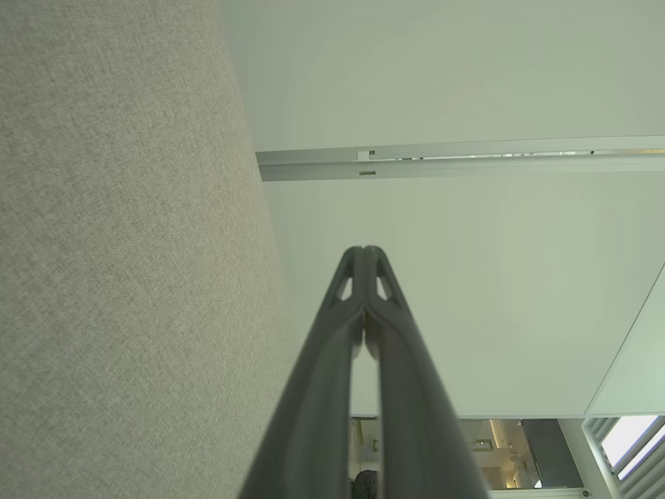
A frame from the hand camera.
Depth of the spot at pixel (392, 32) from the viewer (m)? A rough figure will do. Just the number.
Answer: 0.55
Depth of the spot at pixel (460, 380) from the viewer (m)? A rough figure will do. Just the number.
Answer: 0.98
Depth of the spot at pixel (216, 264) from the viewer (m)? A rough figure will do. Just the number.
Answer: 0.29
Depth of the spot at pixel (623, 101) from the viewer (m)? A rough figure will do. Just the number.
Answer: 0.53
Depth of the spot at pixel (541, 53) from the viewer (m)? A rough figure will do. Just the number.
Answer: 0.52
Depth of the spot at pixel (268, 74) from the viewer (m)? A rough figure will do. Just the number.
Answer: 0.62
